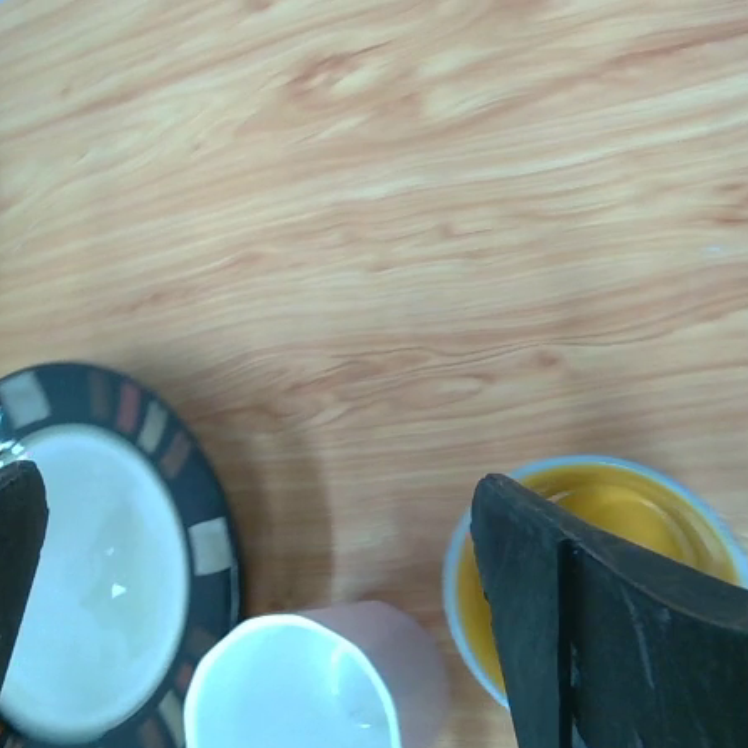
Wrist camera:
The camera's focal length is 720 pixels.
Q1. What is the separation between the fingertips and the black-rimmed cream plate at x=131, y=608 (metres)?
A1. 0.237 metres

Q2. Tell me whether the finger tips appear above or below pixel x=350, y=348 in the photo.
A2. below

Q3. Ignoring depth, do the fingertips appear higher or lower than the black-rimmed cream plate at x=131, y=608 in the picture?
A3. higher

